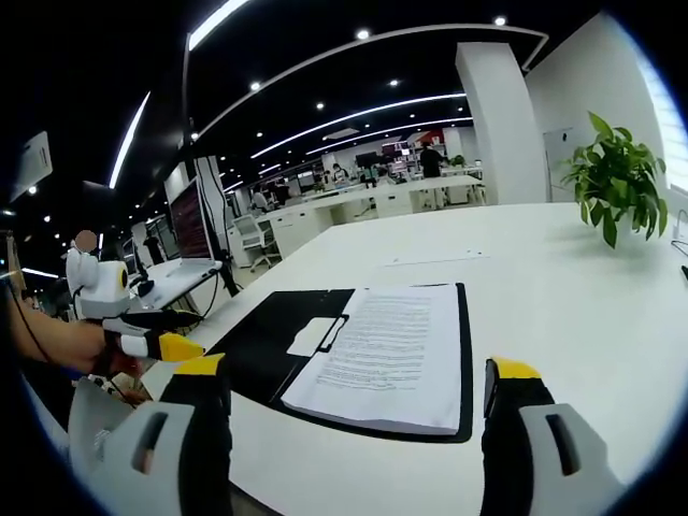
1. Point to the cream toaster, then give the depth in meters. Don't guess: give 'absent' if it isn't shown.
absent
